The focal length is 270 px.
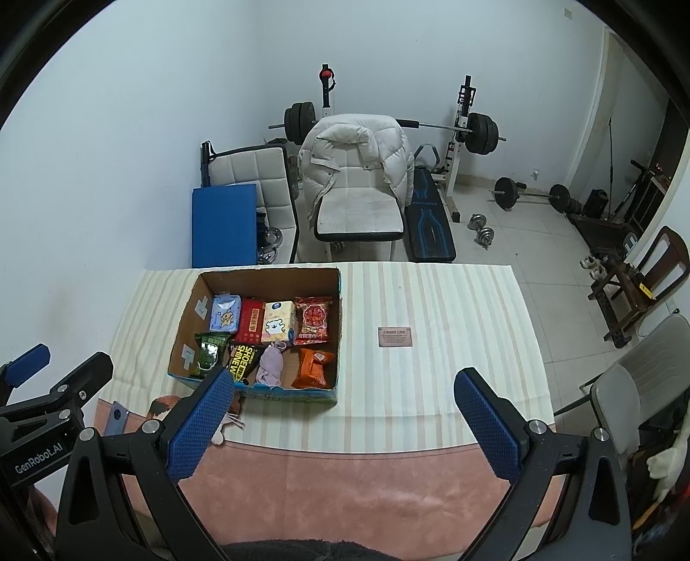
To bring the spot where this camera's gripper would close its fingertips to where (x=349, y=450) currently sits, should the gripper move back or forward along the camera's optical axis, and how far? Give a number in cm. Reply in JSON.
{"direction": "forward", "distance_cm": 31.5}

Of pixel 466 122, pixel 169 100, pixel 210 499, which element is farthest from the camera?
pixel 466 122

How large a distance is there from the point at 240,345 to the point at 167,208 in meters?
0.69

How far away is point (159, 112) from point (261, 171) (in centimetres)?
54.3

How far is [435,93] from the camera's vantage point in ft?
5.08

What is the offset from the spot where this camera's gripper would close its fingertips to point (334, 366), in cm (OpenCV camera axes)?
(-1.7, 11.0, 39.4)

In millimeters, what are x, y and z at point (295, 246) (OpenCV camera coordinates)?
(-224, -220, 1224)

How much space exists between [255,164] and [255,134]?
30.39 inches

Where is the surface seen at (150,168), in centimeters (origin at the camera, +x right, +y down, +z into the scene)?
(-68.4, -44.4, 68.4)

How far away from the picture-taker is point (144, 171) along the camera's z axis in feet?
2.14

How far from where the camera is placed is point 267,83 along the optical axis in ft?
4.94

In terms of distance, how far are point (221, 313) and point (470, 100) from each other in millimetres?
2004

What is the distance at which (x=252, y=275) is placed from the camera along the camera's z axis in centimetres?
57.4

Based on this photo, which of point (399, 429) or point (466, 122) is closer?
point (399, 429)

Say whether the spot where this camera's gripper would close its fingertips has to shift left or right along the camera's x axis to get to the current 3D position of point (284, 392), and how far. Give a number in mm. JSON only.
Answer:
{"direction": "left", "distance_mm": 100}

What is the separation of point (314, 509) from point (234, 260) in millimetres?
955

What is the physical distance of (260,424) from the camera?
1.560ft

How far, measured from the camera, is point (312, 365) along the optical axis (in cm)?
49.7

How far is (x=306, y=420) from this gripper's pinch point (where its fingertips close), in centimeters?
41.9

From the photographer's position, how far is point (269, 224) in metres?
1.24

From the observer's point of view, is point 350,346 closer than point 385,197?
Yes

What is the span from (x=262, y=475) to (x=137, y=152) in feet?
3.27

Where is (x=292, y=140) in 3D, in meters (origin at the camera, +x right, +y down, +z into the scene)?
(-0.344, -1.048, 1.585)

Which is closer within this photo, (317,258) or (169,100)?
(169,100)

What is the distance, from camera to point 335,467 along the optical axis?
0.42m

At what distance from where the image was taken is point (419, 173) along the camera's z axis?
1.90 metres

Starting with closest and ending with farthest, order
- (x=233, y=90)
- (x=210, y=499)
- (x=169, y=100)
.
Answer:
(x=210, y=499)
(x=169, y=100)
(x=233, y=90)
